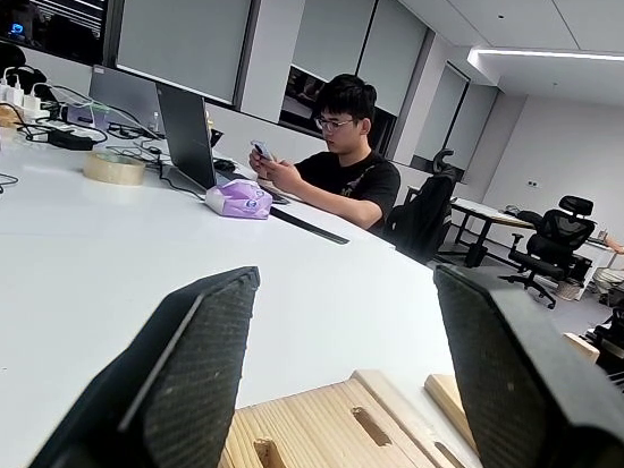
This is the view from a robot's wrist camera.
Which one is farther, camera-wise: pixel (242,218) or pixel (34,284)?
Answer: Probably pixel (242,218).
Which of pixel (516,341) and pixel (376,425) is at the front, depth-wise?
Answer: Pixel (516,341) is nearer.
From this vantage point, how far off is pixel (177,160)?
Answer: Depth: 107.5 cm.
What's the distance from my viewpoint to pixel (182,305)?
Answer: Approximately 7.0 cm.
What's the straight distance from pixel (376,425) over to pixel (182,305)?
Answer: approx 25.3 cm
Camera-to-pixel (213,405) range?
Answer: 7.3 cm from the camera.
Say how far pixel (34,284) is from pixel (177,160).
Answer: Straight line: 77.3 cm.
